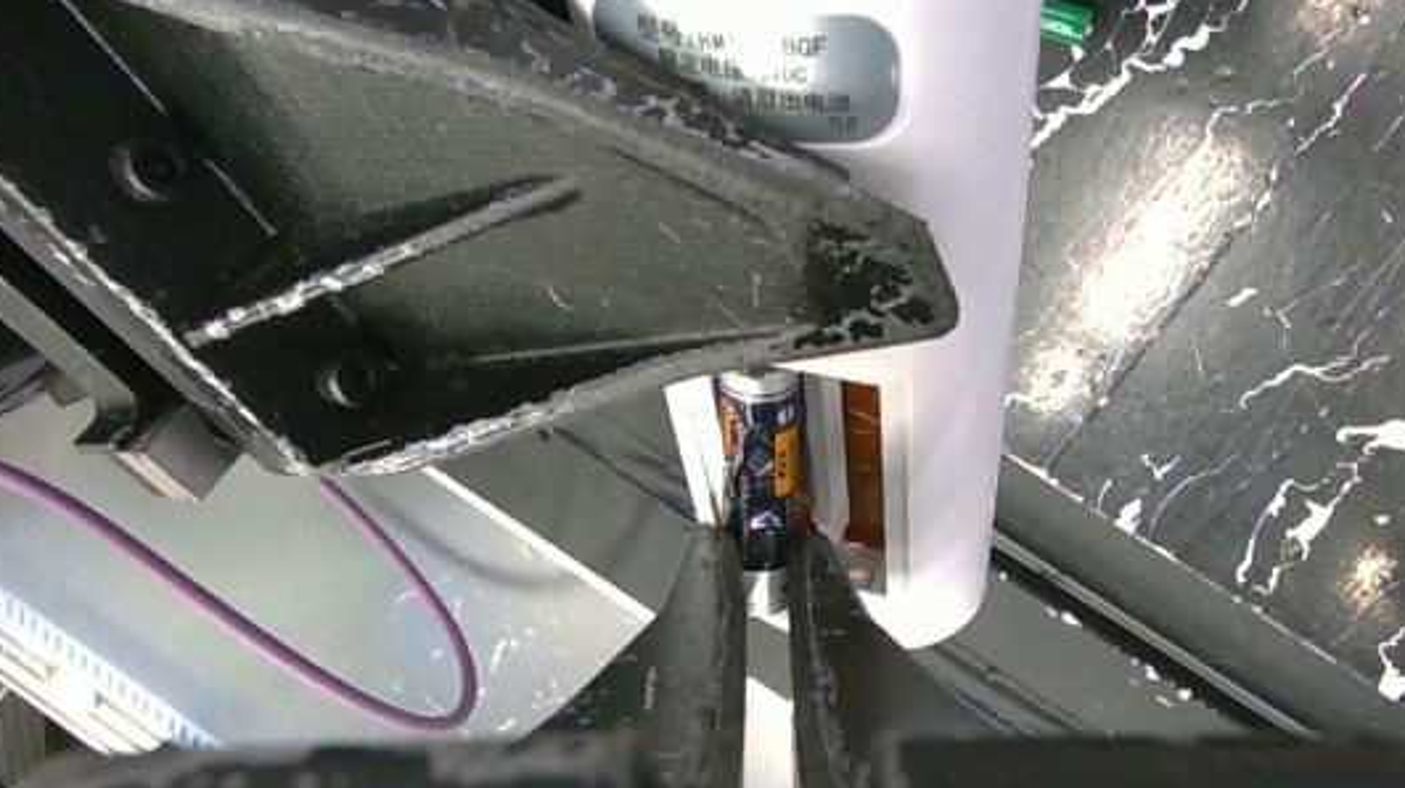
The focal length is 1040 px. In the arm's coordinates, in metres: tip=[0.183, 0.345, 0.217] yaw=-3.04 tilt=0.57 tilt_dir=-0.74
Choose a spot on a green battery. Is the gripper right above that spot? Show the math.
Green battery: at (1064, 22)
Going straight down, the gripper lands at: (783, 558)
Gap right in the image ~ -0.001 m
Gap up in the image ~ 0.057 m
Image right, in the arm's axes = (cos(yaw), sin(yaw)) = (cos(-3.04), sin(-3.04)) = (-0.995, -0.101)
Image up, in the arm's axes = (-sin(yaw), cos(yaw)) = (0.101, -0.995)
Move = gap right * image right + gap up * image up = -0.001 * (-0.995, -0.101) + 0.057 * (0.101, -0.995) = (0.007, -0.057) m
Target = tip + move = (0.183, 0.345) + (0.007, -0.057) = (0.190, 0.288) m
Length of the move = sqrt(0.007**2 + (-0.057)**2) = 0.057 m
Lined up (within 0.02 m)? 0.057 >= 0.02, so no
